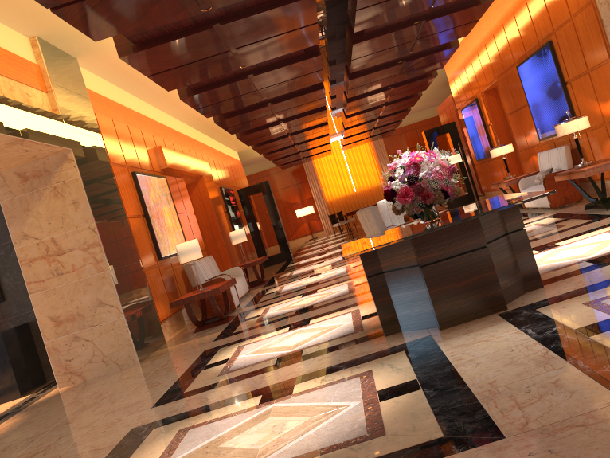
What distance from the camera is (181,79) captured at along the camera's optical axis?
30.0ft

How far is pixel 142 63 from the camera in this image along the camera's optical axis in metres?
7.90

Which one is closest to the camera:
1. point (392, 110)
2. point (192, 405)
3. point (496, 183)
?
point (192, 405)

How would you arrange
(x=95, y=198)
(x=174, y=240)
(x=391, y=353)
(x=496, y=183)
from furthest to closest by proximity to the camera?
(x=496, y=183), (x=174, y=240), (x=95, y=198), (x=391, y=353)

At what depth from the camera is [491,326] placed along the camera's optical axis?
479 centimetres

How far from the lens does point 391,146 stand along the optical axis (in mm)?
32594

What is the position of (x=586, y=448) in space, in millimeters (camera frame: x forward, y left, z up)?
(2531, -1014, -788)

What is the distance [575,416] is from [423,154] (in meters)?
3.12

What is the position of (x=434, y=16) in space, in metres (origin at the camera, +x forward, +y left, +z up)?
(10.13, -1.88, 3.10)

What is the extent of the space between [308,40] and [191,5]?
2861mm

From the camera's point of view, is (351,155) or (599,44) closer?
(599,44)

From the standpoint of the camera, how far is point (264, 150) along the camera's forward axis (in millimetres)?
20263

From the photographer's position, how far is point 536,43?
11570 millimetres

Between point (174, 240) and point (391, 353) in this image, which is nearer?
point (391, 353)

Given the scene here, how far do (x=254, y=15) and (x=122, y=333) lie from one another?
411cm

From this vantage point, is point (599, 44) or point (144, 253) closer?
point (599, 44)

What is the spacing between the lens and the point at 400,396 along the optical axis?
3893 mm

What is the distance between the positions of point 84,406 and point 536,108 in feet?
30.3

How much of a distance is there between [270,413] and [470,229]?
197 centimetres

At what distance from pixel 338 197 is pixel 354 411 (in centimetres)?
2892

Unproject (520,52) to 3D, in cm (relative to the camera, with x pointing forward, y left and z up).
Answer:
(1253, -389, 318)

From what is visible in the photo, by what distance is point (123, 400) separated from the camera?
21.5 ft

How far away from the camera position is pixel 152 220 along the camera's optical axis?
11.3m
